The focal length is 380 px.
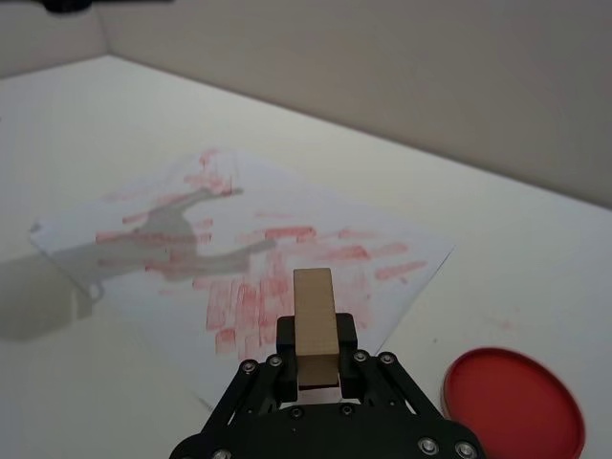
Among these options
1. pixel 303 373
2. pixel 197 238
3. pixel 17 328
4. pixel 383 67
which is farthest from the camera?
pixel 383 67

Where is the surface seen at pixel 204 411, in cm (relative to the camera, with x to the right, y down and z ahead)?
(-5.3, 9.3, 19.0)

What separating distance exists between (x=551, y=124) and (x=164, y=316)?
1.185 feet

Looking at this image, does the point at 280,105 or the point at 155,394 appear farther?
the point at 280,105

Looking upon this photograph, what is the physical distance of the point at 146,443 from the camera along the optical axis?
17.8 cm

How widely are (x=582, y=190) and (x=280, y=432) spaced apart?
0.373m

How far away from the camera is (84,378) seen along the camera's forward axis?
205mm

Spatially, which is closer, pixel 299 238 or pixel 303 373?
pixel 303 373

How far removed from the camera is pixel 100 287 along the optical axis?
0.845 ft

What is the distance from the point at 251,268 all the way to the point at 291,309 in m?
0.048

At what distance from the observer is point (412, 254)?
284 mm

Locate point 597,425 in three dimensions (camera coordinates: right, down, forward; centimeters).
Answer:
(14.5, 9.8, 18.7)

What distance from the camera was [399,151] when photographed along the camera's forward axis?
411mm

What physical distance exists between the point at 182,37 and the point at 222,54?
0.087 meters

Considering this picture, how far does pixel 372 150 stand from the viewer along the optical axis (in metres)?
0.413

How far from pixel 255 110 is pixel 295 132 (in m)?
0.087

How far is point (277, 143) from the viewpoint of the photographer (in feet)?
1.389

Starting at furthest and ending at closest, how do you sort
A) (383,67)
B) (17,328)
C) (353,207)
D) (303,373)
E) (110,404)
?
(383,67) > (353,207) > (17,328) > (110,404) > (303,373)

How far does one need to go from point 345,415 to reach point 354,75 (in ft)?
1.307

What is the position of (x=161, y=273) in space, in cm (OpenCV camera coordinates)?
(-10.5, 3.1, 26.8)

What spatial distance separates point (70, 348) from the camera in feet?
0.720

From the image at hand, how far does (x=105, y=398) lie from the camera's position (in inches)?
7.70

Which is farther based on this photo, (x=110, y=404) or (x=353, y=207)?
(x=353, y=207)
